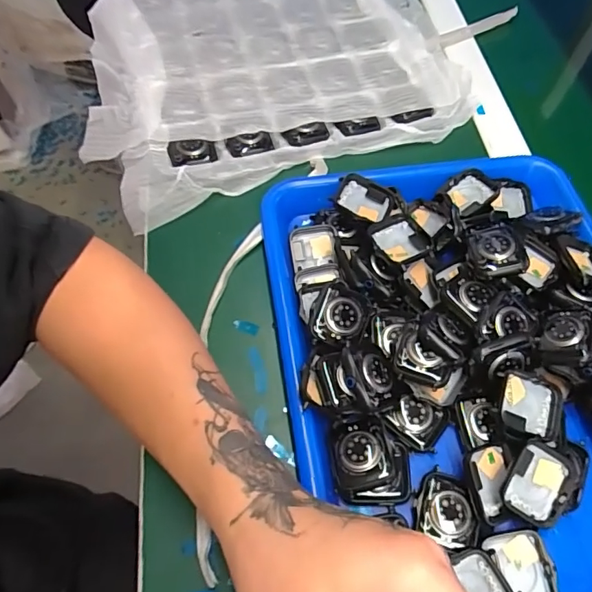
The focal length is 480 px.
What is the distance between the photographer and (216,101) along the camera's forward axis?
1.457ft

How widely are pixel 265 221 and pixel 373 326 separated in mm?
120

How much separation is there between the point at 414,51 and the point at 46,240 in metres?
0.37

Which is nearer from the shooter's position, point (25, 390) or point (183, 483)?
point (183, 483)

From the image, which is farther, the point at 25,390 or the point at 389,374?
the point at 25,390

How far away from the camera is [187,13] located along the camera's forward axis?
52.3 cm

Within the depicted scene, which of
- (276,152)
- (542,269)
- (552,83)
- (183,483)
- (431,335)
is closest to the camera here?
(183,483)

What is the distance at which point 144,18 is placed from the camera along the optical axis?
0.51 meters

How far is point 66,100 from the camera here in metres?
1.55

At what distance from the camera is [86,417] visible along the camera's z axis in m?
1.06

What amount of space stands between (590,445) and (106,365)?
29.9cm

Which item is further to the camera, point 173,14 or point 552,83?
point 552,83

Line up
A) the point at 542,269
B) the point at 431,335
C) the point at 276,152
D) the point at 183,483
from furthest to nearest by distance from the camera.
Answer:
the point at 276,152 → the point at 542,269 → the point at 431,335 → the point at 183,483

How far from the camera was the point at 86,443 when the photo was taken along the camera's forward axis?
3.446 ft

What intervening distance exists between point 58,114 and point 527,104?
1.34m

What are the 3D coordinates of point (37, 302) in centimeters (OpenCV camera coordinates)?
(-14.5, 0.4, 29.0)

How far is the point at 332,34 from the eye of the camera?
499 millimetres

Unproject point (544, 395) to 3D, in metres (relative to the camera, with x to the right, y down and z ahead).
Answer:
(0.159, 0.064, 0.293)

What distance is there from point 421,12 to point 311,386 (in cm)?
41.2

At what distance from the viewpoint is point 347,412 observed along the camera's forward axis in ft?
0.94

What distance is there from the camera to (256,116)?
1.423ft

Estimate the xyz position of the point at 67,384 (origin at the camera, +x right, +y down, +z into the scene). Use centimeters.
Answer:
(-48.0, 18.8, 107.8)

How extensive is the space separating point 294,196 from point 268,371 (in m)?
0.14
